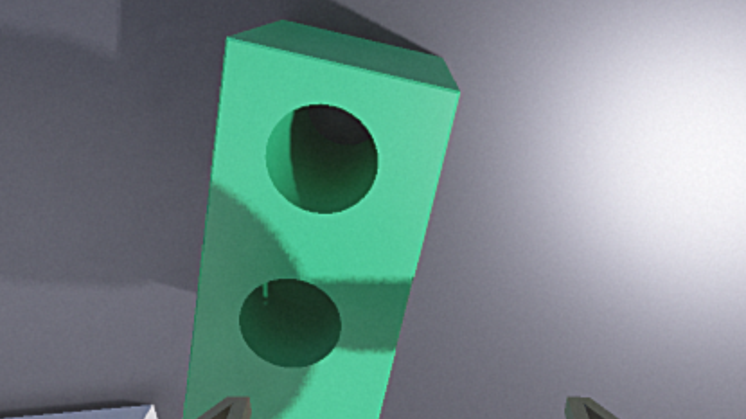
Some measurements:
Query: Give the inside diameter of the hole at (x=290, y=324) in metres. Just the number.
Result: 0.023
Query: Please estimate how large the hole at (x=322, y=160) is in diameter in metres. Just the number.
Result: 0.023
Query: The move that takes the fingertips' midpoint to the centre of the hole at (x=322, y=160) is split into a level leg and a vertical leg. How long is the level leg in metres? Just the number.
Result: 0.047
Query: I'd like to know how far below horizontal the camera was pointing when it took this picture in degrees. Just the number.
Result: 71
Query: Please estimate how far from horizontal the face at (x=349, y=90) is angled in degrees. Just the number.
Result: 0
